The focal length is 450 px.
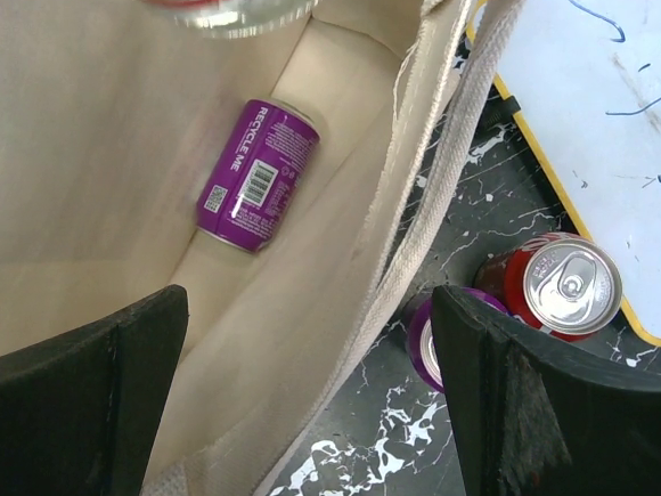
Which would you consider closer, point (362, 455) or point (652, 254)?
point (652, 254)

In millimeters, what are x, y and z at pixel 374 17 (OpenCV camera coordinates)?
(34, -176, 339)

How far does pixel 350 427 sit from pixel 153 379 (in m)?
0.277

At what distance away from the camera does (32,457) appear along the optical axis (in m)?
0.070

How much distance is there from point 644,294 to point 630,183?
0.081m

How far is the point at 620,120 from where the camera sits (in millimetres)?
310

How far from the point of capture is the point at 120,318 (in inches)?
4.19

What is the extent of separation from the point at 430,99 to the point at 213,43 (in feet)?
0.784

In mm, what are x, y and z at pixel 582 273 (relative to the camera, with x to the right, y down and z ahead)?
(142, 14, 249)

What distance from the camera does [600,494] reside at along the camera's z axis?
6.6 centimetres

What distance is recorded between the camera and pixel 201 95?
1.011ft

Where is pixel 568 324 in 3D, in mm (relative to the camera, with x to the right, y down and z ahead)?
(133, 43, 249)

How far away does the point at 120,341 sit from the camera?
10.0 centimetres

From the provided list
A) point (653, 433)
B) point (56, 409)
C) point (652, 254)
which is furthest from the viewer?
point (652, 254)

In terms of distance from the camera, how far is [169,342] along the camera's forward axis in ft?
0.436

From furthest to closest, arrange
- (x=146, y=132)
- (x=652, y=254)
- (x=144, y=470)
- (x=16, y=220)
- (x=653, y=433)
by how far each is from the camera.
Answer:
(x=652, y=254), (x=146, y=132), (x=16, y=220), (x=144, y=470), (x=653, y=433)

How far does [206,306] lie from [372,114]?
0.219 meters

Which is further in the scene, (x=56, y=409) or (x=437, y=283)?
(x=437, y=283)

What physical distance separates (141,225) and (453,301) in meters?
0.245

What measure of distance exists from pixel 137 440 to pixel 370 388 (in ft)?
0.910

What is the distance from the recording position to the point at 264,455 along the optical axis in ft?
0.336

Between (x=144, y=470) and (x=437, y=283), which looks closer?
(x=144, y=470)

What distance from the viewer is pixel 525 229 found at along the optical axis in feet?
1.202
